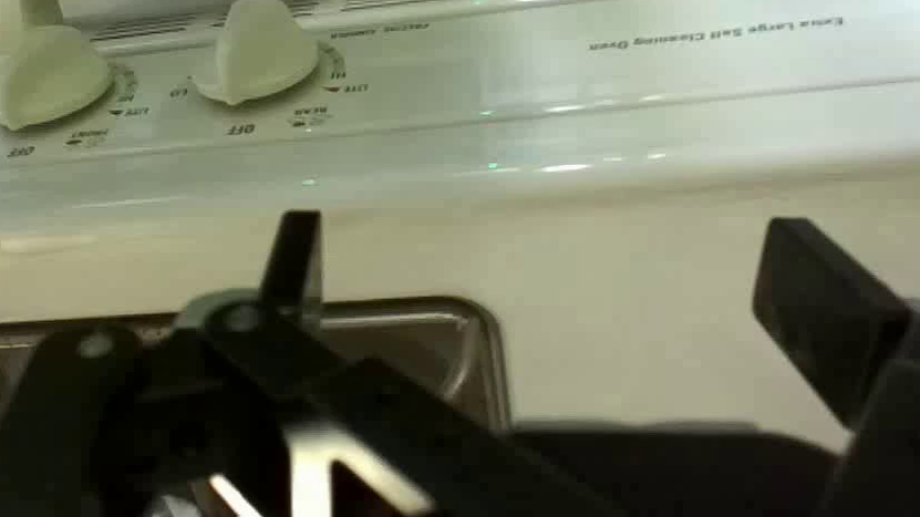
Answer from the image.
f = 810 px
[request] I'd like to know the width of the knob located at [266, 52]. Report lengths in cm. Number only.
[reply] 3.7
